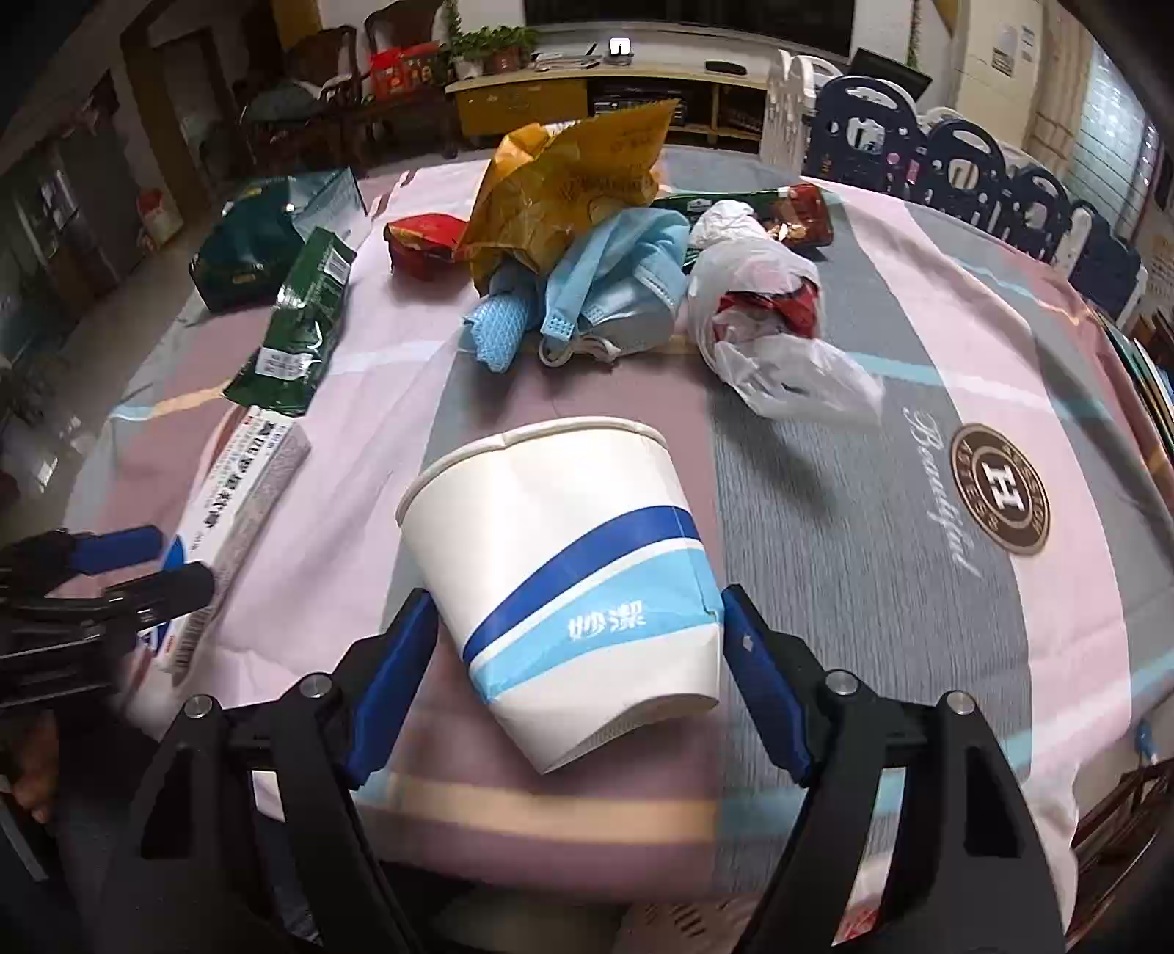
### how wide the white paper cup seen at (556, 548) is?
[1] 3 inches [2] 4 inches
1

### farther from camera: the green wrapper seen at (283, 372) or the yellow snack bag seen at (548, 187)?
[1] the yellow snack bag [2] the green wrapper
2

